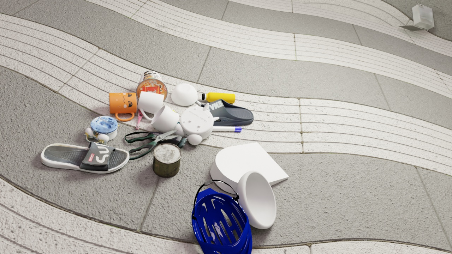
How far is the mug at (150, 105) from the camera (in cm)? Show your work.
Opposite edges: (150, 92), (150, 120)
True span across the view ≈ 10.9 cm
Span in the image = 120 − 92 = 28 px
Focal length ≈ 320 px
Depth = focal length × true span ÷ span in the image = 320 × 10.9 ÷ 28 = 124.6 cm
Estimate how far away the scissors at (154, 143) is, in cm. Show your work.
Opposite edges: (128, 152), (181, 136)
True span across the view ≈ 19.3 cm
Span in the image = √((181 − 128)² + (152 − 136)²) = 55 px
Depth = focal length × true span ÷ span in the image = 320 × 19.3 ÷ 55 = 112.3 cm
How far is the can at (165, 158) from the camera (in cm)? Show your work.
Opposite edges: (166, 143), (166, 178)
True span across the view ≈ 11.5 cm
Span in the image = 178 − 143 = 35 px
Depth = focal length × true span ÷ span in the image = 320 × 11.5 ÷ 35 = 105.1 cm
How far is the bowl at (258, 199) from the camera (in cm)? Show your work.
Opposite edges: (243, 174), (271, 226)
True span across the view ≈ 18.1 cm
Span in the image = √((271 − 243)² + (226 − 174)²) = 59 px
Depth = focal length × true span ÷ span in the image = 320 × 18.1 ÷ 59 = 98.2 cm
